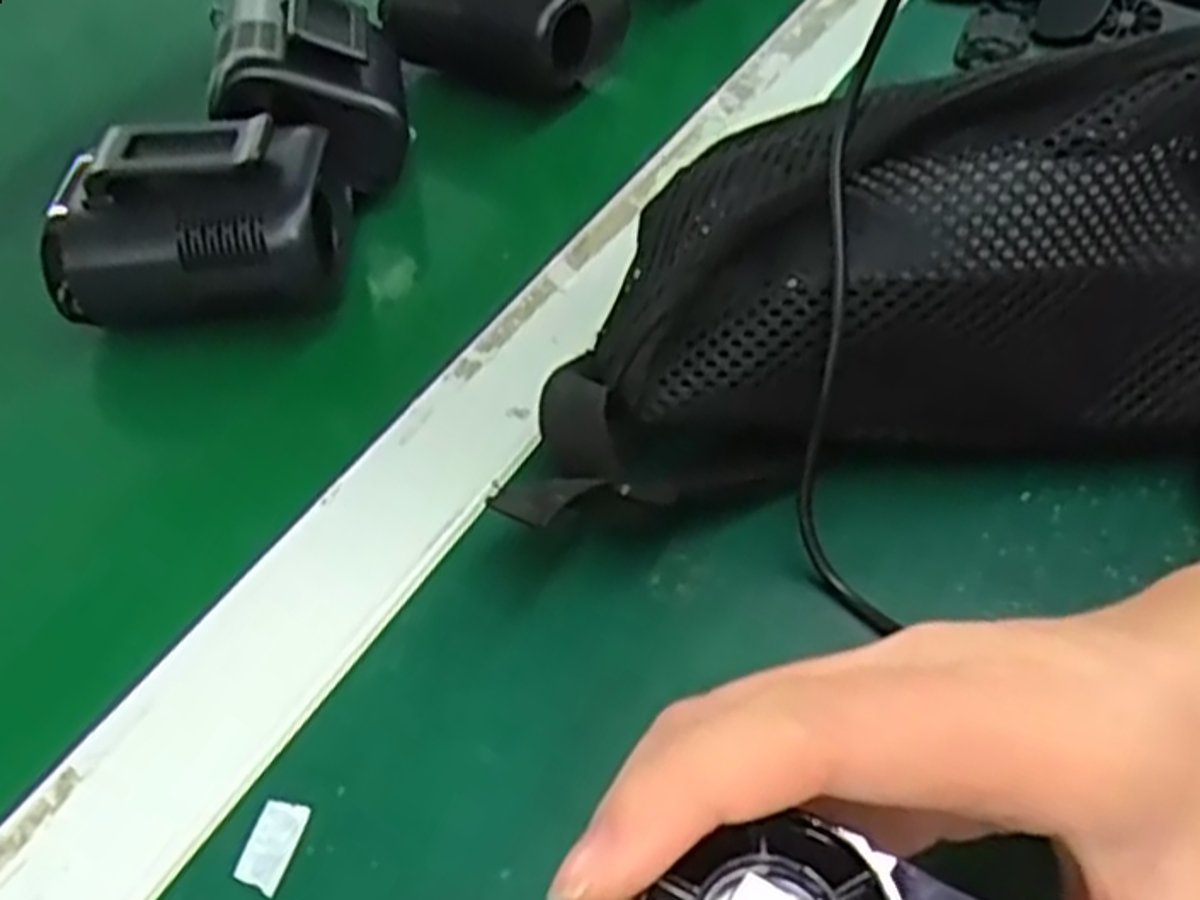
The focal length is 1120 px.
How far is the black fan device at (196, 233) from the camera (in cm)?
34.8
